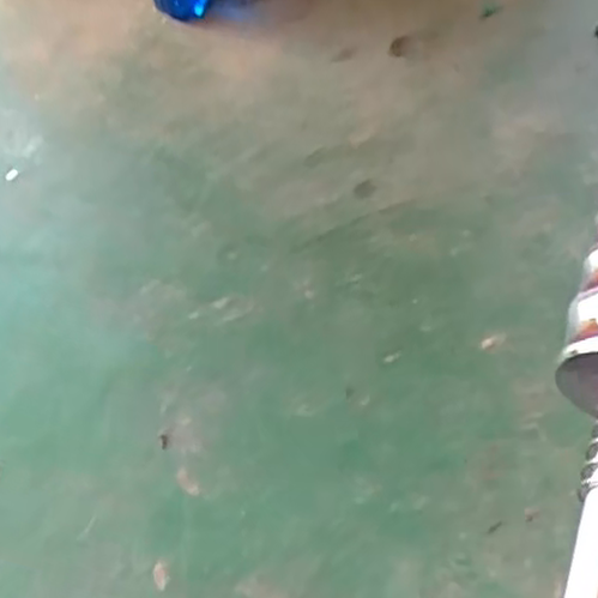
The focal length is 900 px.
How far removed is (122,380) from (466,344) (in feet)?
1.651

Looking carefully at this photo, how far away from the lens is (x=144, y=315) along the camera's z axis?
1.301 m

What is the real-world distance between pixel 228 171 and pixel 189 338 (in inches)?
10.40

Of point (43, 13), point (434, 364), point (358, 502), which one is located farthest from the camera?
point (43, 13)

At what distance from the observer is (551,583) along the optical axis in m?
1.206

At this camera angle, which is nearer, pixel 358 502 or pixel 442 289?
pixel 358 502

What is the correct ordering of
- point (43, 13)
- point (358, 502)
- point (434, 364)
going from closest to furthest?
1. point (358, 502)
2. point (434, 364)
3. point (43, 13)

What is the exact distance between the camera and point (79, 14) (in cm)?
147.4

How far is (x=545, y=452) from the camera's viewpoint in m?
1.293

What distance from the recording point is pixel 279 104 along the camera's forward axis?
4.695ft

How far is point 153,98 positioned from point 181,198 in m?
0.180

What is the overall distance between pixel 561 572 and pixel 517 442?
0.178 metres

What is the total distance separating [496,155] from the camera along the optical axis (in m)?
1.431

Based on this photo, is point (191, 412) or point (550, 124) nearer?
point (191, 412)

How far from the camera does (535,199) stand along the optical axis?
4.658ft

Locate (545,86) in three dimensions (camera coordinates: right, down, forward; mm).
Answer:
(400, -343, 1443)

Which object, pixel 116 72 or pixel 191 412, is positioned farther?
pixel 116 72

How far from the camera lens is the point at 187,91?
1409 mm

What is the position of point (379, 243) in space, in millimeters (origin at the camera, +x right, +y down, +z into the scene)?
(122, -84, 1375)

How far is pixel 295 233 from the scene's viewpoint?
1.364 metres

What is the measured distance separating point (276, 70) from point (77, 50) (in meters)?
0.331

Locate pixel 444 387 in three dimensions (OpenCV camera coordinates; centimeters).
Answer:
(21.0, 12.8, 131.1)

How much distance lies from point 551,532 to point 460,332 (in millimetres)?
307
